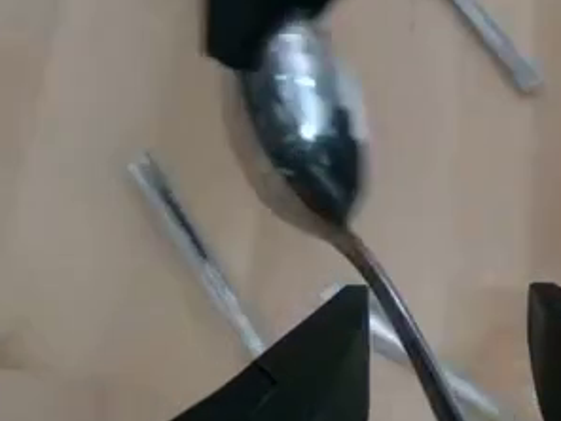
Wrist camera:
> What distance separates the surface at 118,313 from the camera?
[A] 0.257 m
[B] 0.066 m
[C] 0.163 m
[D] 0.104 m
A
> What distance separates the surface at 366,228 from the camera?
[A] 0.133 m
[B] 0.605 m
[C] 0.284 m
C
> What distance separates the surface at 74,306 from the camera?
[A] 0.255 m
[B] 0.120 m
A
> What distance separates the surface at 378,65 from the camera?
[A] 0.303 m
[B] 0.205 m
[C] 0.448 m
A
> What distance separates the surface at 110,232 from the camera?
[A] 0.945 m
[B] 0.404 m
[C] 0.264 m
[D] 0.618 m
C
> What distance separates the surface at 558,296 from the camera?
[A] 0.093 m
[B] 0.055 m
A
